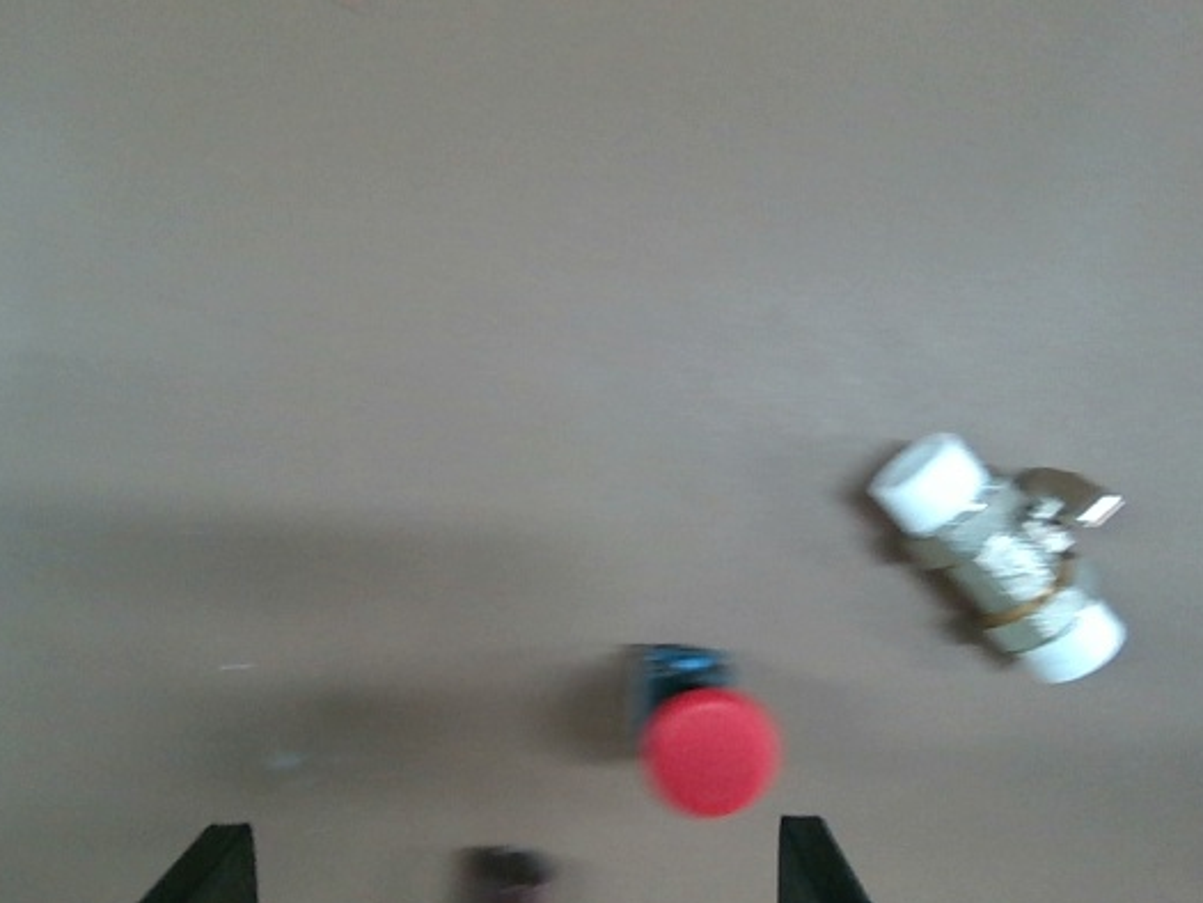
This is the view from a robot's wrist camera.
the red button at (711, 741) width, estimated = 39 millimetres
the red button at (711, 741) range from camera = 259 millimetres
